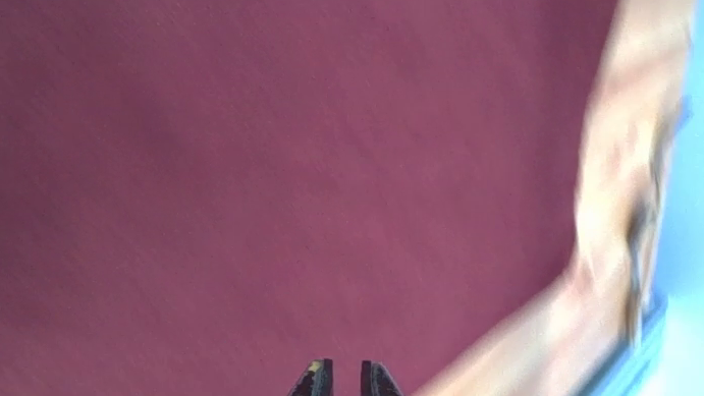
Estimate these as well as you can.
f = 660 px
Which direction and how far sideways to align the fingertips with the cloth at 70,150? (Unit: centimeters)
7.4 cm left

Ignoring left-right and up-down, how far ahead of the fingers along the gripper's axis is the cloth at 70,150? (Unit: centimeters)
6.0 cm

